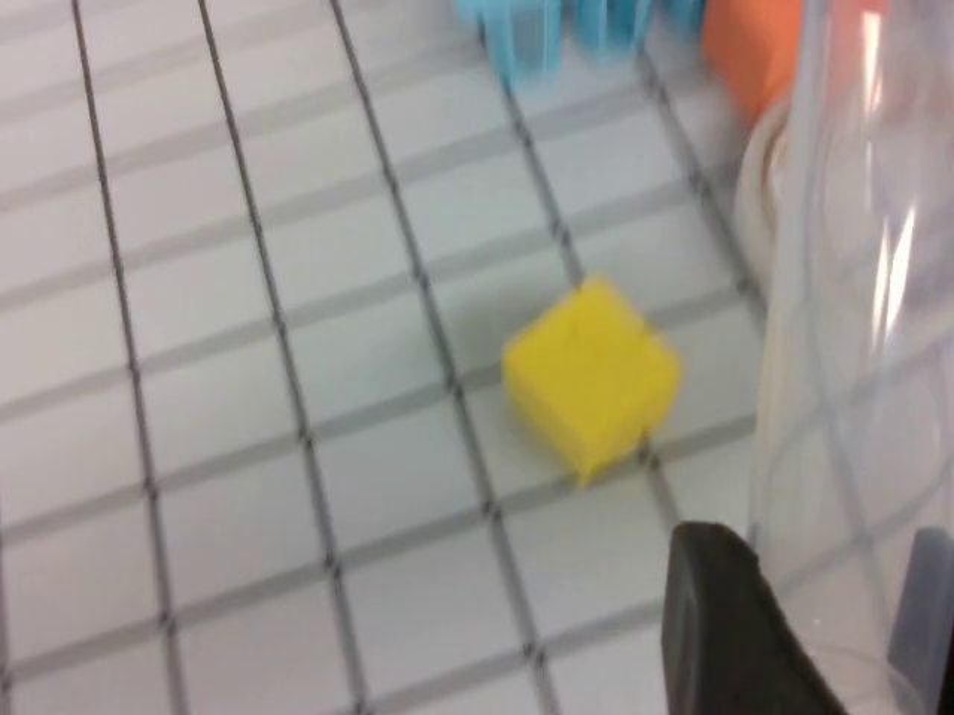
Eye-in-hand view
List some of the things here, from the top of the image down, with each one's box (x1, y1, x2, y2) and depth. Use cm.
light blue plastic object: [481, 0, 562, 85], 30.2 cm
orange block: [702, 0, 802, 125], 28.0 cm
white round object: [735, 100, 789, 295], 27.9 cm
yellow cube: [502, 279, 680, 484], 23.8 cm

